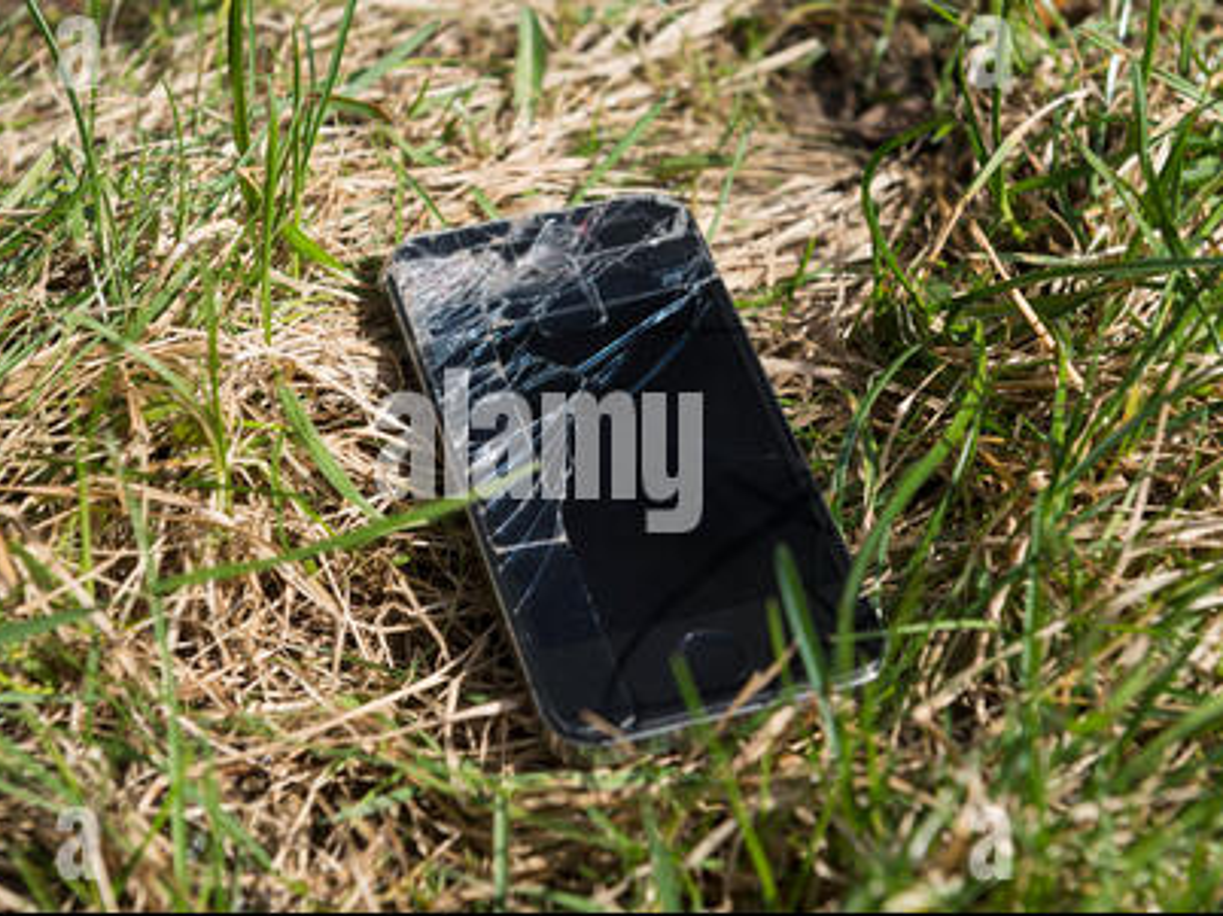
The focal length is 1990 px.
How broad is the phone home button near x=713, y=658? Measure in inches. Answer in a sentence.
To grasp the phone home button near x=713, y=658, the gripper must open about 0.4 inches.
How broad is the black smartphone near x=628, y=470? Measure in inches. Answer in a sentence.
To grasp the black smartphone near x=628, y=470, the gripper must open about 2.3 inches.
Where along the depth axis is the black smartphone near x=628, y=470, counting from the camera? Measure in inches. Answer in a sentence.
The distance between the camera and the black smartphone near x=628, y=470 comes out to 13.9 inches.
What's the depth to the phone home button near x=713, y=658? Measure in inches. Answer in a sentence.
The phone home button near x=713, y=658 has a depth from the camera of 13.1 inches.
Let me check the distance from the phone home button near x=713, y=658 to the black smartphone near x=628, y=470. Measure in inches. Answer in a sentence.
The black smartphone near x=628, y=470 lies at a distance from the phone home button near x=713, y=658 of about 1.6 inches.
